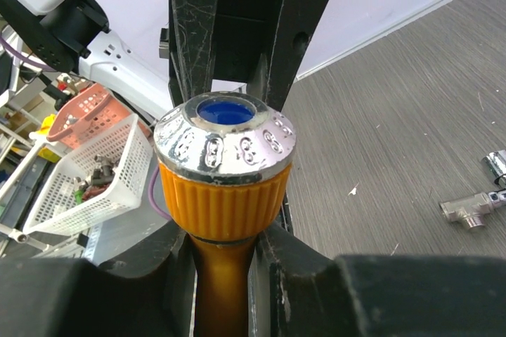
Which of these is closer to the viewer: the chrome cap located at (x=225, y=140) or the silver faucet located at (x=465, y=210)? The chrome cap.
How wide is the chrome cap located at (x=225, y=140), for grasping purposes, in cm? 4 centimeters.
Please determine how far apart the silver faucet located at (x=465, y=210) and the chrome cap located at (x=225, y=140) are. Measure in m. 0.36 meters.
